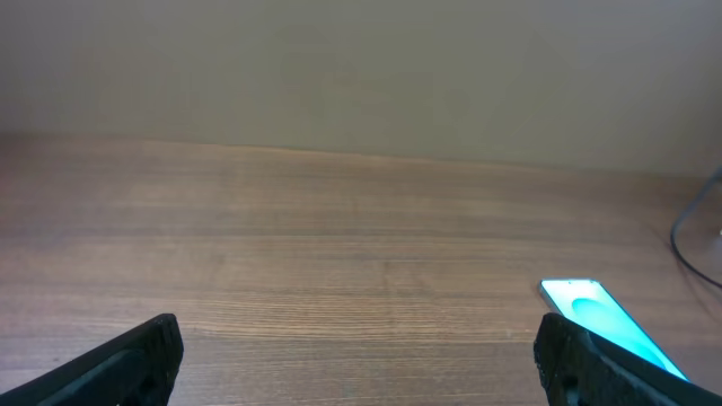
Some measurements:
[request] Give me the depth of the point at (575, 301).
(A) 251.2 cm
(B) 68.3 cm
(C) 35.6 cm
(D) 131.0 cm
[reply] C
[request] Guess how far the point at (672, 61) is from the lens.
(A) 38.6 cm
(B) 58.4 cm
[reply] B
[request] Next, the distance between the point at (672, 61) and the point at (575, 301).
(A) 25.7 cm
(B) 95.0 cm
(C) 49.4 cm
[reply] C
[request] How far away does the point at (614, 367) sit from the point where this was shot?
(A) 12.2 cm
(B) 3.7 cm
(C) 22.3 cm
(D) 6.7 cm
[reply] D
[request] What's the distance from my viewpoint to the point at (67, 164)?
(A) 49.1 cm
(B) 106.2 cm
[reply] A
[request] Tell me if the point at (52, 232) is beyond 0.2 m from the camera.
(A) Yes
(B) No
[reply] A
